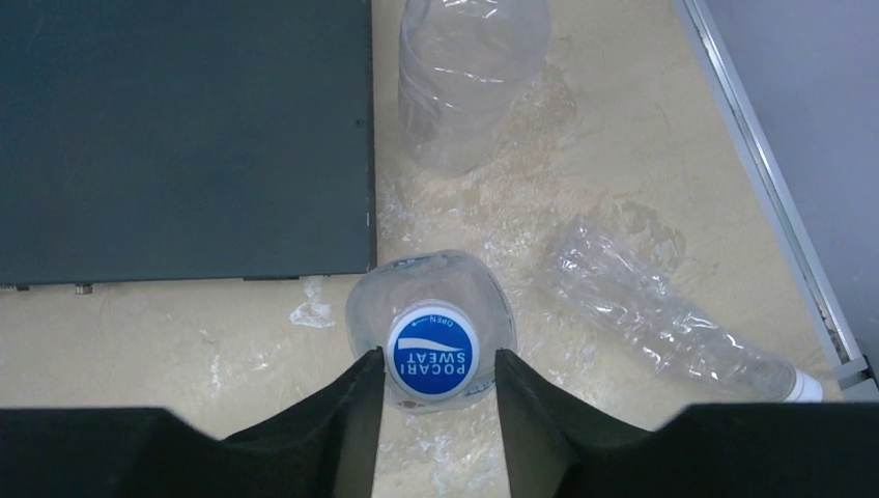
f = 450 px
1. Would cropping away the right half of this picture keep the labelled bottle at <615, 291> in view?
No.
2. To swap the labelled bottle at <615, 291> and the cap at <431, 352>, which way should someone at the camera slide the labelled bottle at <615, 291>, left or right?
Left.
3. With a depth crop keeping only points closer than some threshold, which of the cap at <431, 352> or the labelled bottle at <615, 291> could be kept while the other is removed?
The cap.
